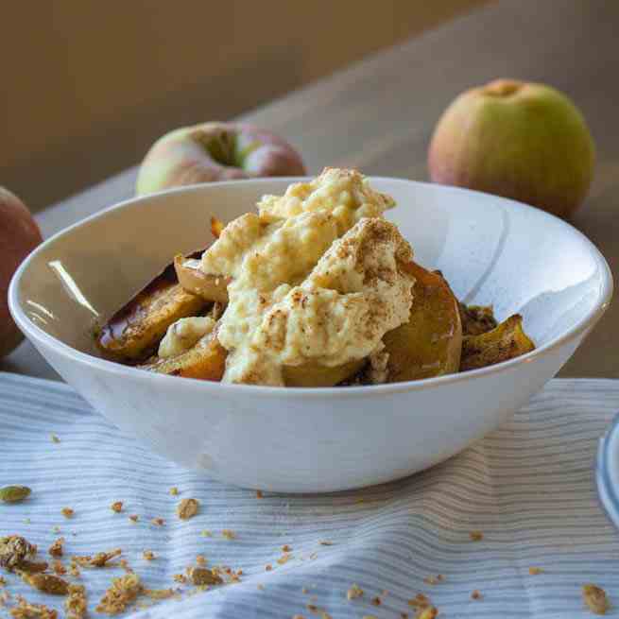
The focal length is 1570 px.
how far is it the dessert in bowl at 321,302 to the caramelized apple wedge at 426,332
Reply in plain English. 0.043 metres
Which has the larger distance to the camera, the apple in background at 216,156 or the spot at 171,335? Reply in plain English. The apple in background at 216,156 is further away.
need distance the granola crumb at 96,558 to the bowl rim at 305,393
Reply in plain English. 0.095 metres or so.
